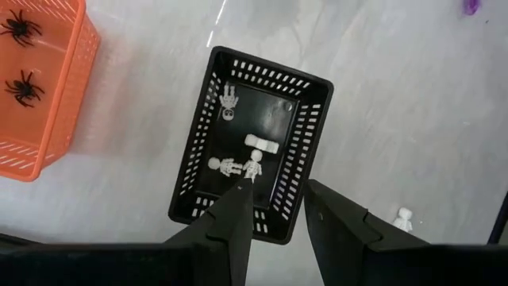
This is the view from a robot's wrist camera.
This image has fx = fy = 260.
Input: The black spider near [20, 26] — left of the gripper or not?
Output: yep
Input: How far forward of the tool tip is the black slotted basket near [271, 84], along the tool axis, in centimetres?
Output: 17
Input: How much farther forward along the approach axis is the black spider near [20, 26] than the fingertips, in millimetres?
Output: 161
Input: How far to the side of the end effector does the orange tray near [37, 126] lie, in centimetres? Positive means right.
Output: -22
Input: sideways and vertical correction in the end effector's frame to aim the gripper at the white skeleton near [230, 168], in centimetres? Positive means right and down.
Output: (-4, 6)
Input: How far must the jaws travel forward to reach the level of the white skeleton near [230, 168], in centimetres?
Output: 14
